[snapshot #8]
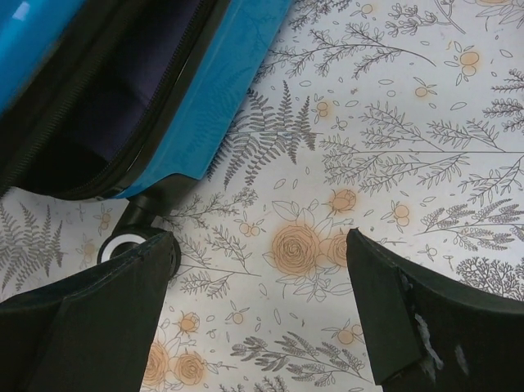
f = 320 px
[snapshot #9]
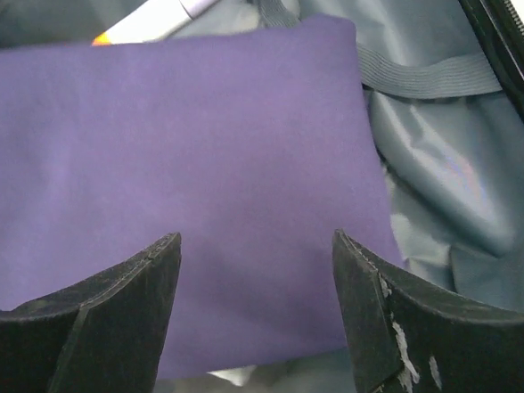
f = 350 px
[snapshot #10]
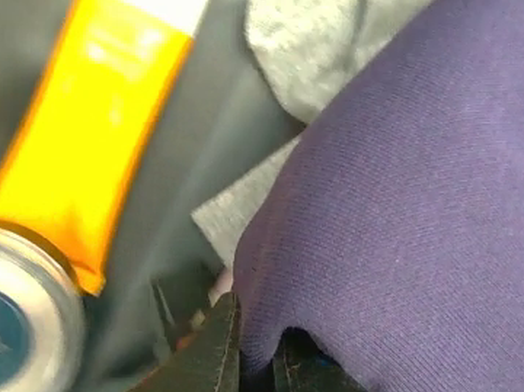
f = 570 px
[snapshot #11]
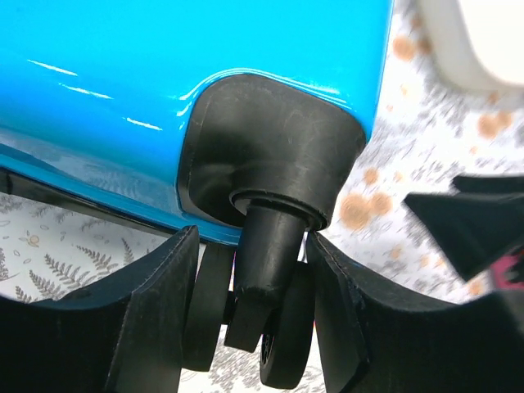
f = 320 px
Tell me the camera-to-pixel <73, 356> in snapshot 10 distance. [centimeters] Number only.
17.3
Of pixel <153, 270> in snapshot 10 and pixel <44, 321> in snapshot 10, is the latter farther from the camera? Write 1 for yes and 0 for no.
0
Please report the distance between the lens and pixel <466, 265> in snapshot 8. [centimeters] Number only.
23.0
